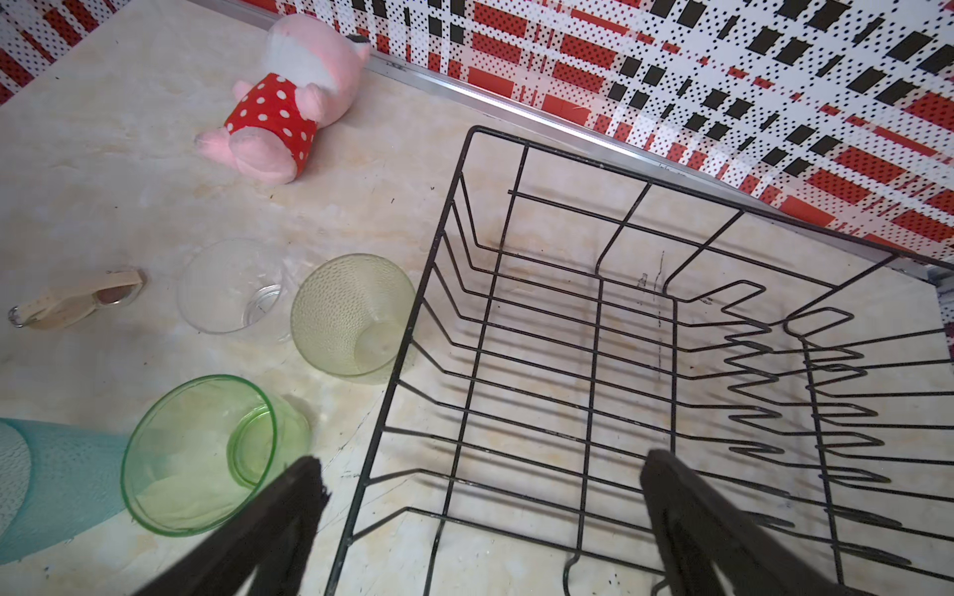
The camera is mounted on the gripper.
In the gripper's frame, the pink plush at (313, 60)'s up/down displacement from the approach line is 5 inches up.
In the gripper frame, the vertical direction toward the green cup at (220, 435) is down.
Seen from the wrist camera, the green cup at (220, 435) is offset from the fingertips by 9 inches to the left.
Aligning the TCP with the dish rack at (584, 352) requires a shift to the right.
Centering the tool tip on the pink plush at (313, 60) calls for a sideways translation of 7 inches to the left.
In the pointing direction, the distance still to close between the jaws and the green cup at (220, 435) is 6 inches.
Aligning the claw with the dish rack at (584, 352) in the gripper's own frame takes 4 inches to the right and 5 inches down.
